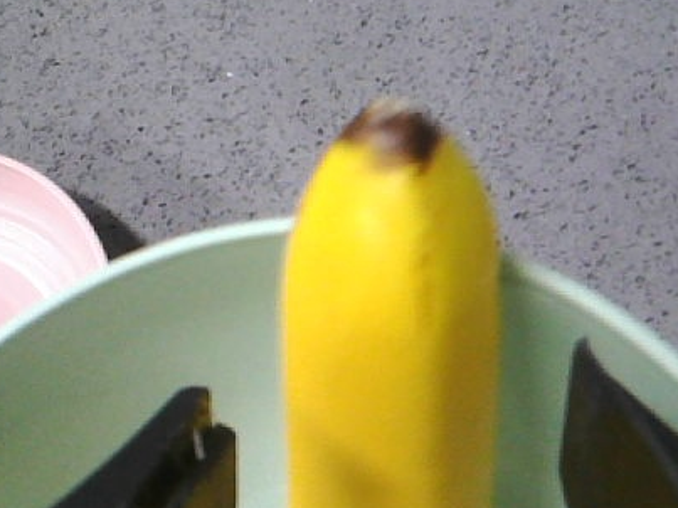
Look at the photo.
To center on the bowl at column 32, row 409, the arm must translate left.
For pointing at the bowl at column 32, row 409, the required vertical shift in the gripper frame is down.
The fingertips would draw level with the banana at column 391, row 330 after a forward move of 2.0 cm.
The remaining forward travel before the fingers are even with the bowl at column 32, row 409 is 6.2 cm.
